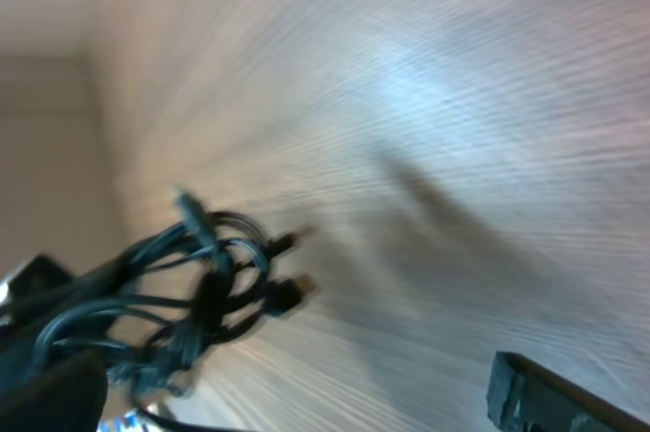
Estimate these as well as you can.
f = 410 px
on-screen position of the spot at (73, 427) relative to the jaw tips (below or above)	Below.
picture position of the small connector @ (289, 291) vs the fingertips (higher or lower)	Higher.
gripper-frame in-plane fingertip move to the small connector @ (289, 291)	Left: 0.006 meters, then down: 0.027 meters.
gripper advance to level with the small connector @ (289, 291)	0.073 meters.
